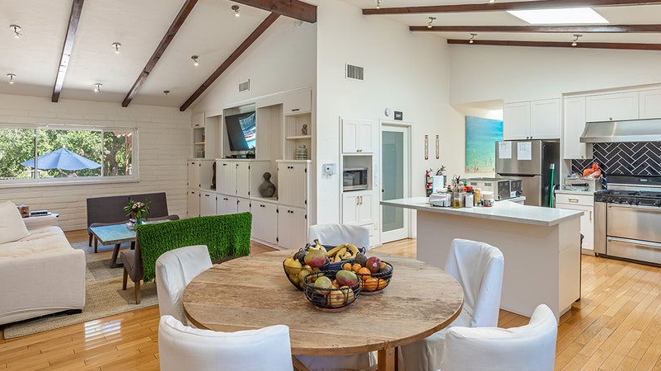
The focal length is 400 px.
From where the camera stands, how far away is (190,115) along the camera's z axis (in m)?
8.97

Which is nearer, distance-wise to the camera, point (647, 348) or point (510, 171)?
point (647, 348)

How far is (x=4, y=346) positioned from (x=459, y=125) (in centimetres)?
703

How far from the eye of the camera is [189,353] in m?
1.17

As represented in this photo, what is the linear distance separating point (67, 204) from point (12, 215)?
3.18 metres

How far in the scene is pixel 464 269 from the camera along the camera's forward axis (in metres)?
2.38

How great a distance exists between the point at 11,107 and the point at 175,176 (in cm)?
313

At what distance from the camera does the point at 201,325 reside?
1.49m

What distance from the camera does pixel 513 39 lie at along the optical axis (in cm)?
600

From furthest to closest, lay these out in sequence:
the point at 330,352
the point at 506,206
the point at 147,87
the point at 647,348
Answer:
1. the point at 147,87
2. the point at 506,206
3. the point at 647,348
4. the point at 330,352

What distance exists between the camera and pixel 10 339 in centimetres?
314

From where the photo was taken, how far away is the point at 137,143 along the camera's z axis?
8339mm

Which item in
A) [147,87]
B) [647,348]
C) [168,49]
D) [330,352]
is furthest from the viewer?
[147,87]

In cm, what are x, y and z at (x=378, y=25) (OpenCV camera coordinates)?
(74, -243, 603)

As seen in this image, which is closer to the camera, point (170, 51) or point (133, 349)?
point (133, 349)

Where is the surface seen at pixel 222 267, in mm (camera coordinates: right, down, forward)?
(-603, 459, 2235)

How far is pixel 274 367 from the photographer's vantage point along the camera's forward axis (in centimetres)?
123

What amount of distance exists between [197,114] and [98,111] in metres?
1.89

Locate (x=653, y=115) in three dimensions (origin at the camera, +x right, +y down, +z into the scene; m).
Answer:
(4.19, -0.90, 5.17)

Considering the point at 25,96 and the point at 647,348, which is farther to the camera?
the point at 25,96

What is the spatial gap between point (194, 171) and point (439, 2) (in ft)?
19.7

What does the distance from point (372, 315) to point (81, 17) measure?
5586 mm

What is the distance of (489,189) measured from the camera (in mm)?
5106
